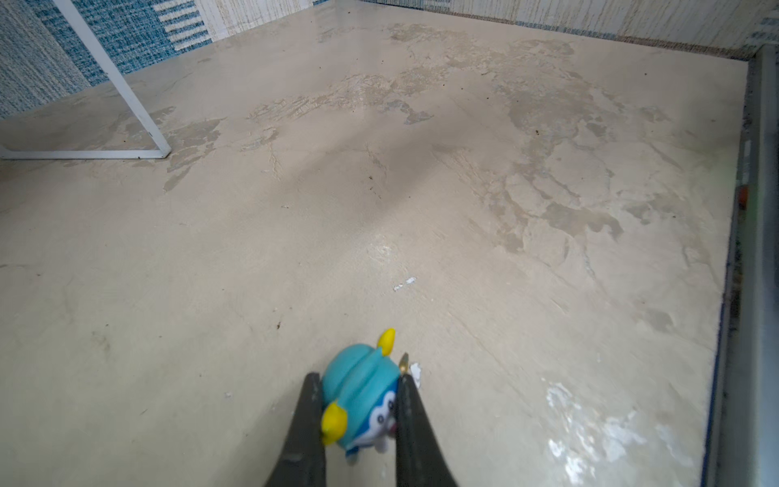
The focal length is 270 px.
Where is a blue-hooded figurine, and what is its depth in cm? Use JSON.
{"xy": [361, 378], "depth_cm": 8.0}
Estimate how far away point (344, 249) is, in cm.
19.3
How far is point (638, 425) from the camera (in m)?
0.122
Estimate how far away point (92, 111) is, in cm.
36.0
